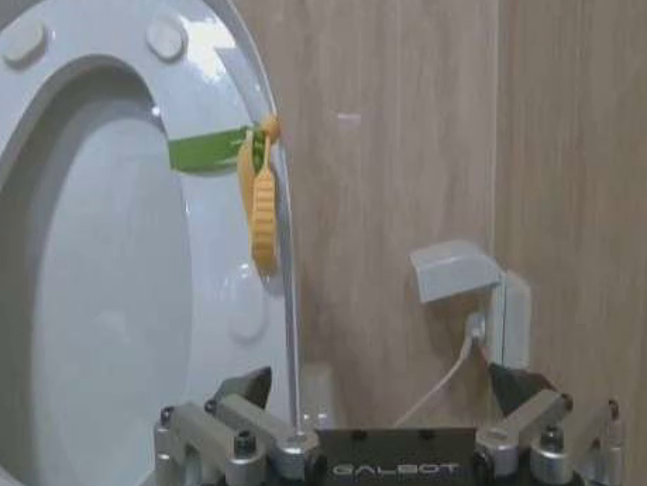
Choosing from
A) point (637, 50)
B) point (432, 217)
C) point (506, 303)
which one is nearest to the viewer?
point (637, 50)

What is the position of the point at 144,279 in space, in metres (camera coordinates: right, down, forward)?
(-0.174, 0.026, 0.466)

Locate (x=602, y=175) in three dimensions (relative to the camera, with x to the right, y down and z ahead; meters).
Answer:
(0.314, -0.058, 0.487)

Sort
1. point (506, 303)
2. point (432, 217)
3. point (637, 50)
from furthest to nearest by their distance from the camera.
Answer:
point (432, 217)
point (506, 303)
point (637, 50)

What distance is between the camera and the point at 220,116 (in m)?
0.420

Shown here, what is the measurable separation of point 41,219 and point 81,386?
0.418 ft

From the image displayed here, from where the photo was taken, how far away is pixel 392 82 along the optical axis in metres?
0.721

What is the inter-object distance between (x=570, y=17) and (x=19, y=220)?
2.118ft

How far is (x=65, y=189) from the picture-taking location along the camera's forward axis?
0.473 meters

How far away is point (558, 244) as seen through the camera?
23.04 inches

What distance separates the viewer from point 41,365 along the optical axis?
0.460 m

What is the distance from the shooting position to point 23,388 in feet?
1.485

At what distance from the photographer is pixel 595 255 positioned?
0.499m

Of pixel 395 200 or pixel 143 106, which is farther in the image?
pixel 395 200

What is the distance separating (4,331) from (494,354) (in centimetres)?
57.9

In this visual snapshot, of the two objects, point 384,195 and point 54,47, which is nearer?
point 54,47

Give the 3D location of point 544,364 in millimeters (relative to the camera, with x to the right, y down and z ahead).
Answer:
(311, 128, 617)

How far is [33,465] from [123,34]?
0.312 metres

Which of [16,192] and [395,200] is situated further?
[395,200]

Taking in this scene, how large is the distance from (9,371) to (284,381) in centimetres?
27.9

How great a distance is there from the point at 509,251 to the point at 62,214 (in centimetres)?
60.2

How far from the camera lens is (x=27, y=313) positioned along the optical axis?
0.460 meters

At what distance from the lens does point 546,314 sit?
2.027 feet
